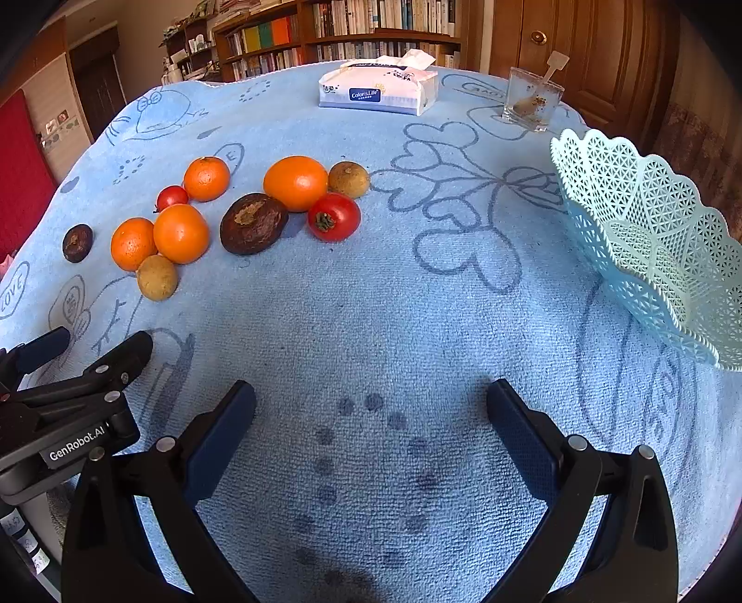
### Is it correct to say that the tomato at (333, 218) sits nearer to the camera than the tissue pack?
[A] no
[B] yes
[B]

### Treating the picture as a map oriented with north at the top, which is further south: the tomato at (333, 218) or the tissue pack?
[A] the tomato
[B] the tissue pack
[A]

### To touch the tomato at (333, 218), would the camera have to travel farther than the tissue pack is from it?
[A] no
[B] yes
[A]

